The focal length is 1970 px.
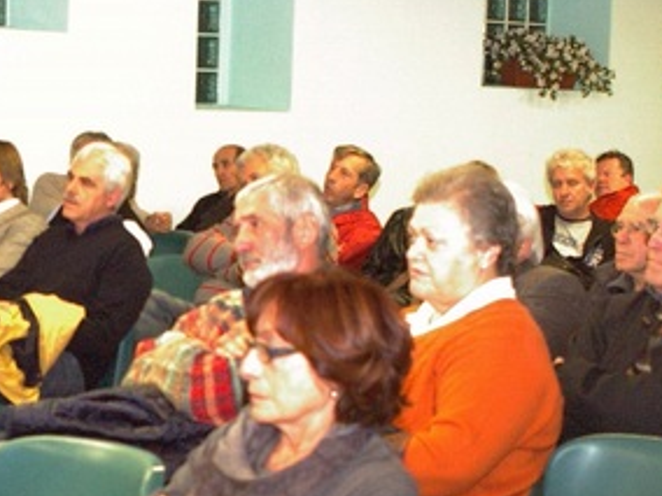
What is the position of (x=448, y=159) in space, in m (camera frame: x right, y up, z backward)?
(0.73, 0.55, -12.45)

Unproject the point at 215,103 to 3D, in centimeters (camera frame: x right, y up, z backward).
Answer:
(-67, 85, -1151)

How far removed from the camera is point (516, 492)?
3.79 m

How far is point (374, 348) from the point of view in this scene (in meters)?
3.06

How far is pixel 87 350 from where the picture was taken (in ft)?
20.0

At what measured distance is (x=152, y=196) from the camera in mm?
10652

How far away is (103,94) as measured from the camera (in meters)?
10.3

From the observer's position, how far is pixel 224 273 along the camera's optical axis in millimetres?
7824

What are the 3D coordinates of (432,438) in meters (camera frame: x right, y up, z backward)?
(0.18, -0.35, -3.63)

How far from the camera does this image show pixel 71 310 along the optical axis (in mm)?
6031

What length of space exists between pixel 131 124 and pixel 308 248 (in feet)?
19.8

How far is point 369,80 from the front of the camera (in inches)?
468

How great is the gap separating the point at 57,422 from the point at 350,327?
1509 millimetres

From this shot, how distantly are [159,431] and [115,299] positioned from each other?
75.8 inches

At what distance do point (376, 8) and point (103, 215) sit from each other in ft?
19.1

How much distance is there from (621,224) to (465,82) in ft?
22.4

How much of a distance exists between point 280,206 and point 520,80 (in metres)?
8.54

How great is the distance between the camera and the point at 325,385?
3.05 m
